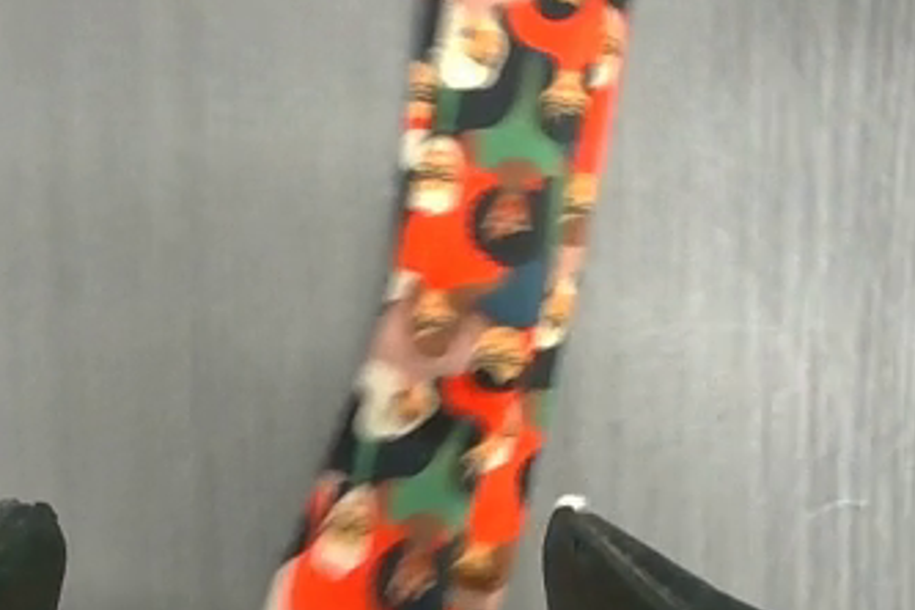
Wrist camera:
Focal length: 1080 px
From the hand's current position, the fabric at [386, 597] is to the right.
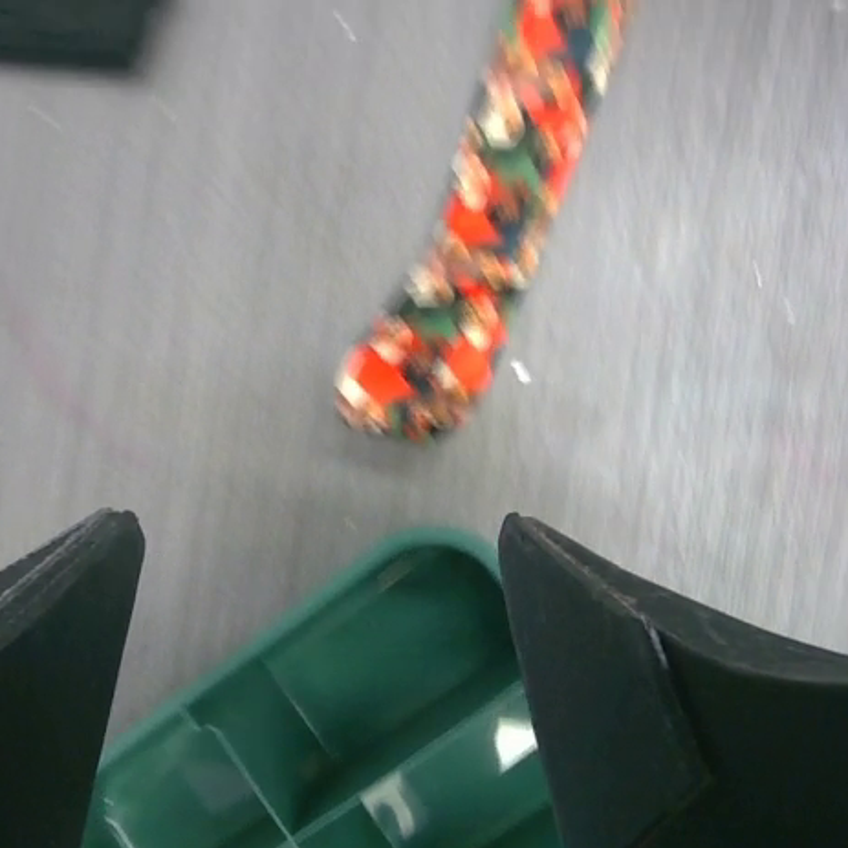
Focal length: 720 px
From the hand's current position, the fabric at [413, 380] is to the right.
